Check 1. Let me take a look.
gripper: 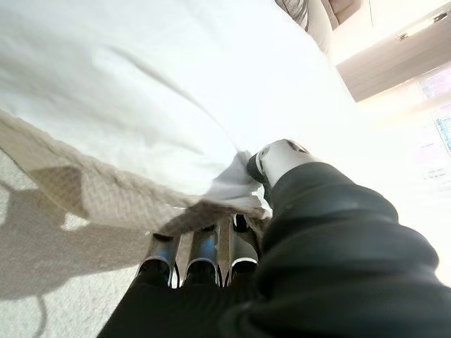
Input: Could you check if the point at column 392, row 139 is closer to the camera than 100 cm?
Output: Nope.
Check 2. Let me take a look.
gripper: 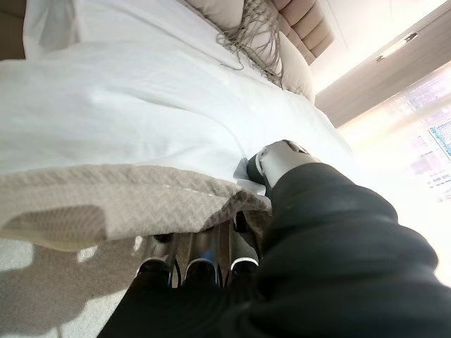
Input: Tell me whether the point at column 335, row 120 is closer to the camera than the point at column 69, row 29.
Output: Nope.
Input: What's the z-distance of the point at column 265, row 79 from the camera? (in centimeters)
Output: 95 cm.
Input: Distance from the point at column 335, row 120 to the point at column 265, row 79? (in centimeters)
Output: 162 cm.
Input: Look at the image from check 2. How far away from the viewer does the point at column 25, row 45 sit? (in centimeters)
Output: 34 cm.
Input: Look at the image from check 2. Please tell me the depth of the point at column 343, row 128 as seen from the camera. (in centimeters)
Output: 223 cm.
